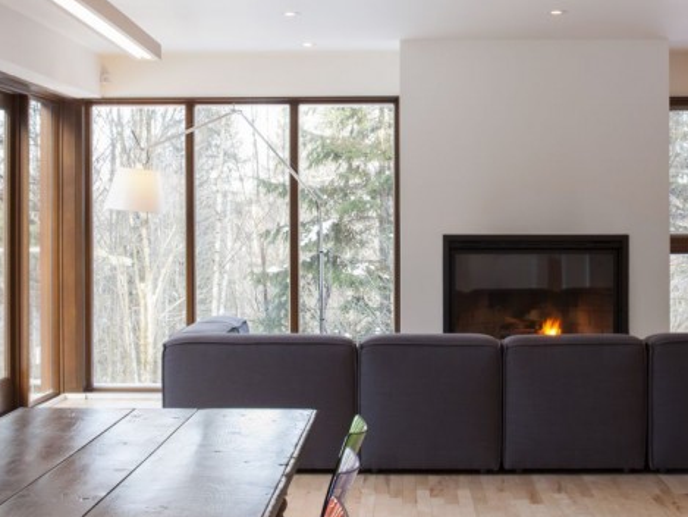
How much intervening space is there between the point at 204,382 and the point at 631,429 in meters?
2.18

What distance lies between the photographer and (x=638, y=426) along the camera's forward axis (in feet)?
18.1

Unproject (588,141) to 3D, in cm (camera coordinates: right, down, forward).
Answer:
(175, -83, 771)

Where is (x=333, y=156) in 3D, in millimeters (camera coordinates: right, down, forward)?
(-81, -805, 8544)

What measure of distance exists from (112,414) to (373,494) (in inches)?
72.9

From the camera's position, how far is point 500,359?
18.0 feet

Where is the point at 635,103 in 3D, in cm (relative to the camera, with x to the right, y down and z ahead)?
(209, -111, 770)

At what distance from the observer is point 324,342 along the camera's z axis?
5.50 metres

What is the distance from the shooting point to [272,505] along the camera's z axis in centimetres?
250

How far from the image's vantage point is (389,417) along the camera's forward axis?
18.1 feet

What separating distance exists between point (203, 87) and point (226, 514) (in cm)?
641

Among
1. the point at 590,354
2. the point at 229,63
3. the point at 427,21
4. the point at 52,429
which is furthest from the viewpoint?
the point at 229,63

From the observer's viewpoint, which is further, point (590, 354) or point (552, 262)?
point (552, 262)

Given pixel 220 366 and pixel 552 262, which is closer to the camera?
pixel 220 366

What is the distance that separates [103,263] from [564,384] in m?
4.39

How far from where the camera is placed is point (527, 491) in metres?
5.28

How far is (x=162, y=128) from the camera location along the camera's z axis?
864cm

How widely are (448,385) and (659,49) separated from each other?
11.6 ft

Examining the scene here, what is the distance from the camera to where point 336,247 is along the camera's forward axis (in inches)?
337

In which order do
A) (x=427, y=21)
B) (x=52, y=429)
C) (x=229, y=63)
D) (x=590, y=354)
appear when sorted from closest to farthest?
(x=52, y=429) → (x=590, y=354) → (x=427, y=21) → (x=229, y=63)

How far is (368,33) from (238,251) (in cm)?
215

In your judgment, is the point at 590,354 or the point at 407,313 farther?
the point at 407,313

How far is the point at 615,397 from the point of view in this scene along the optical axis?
5454 millimetres
